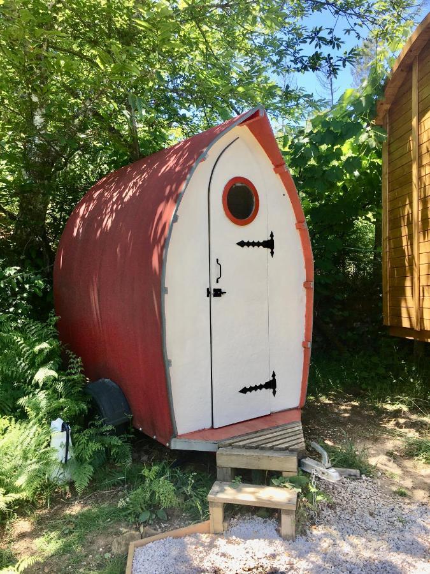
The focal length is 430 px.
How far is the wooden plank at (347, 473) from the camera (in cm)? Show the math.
Opposite edges: (335, 470), (360, 472)
Physical span ≈ 21.2 cm
Span in the image = √((360 − 335)² + (472 − 470)²) = 25 px
Depth = focal length × physical span / span in the image = 430 × 21.2 / 25 = 364.6 cm
